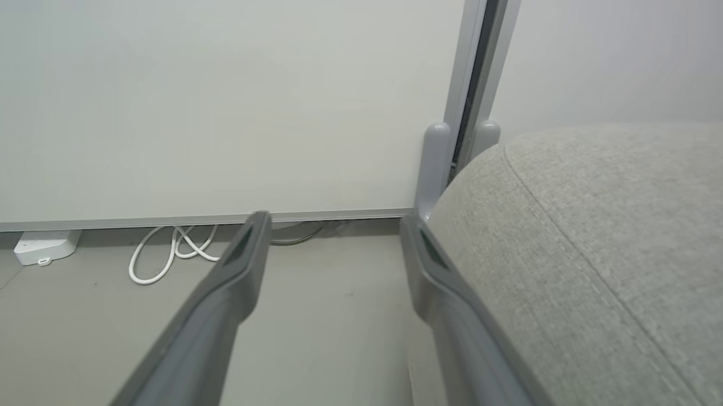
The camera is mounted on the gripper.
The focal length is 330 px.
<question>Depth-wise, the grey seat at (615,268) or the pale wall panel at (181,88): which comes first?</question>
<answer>the grey seat</answer>
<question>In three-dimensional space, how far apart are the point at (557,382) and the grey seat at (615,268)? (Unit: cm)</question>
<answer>5.1 cm</answer>
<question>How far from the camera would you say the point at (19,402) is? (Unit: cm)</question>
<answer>35.4 cm</answer>
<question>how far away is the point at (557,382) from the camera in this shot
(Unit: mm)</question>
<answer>128 mm</answer>
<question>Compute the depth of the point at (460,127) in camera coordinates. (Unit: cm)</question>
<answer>53.0 cm</answer>
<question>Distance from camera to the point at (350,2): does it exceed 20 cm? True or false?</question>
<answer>true</answer>
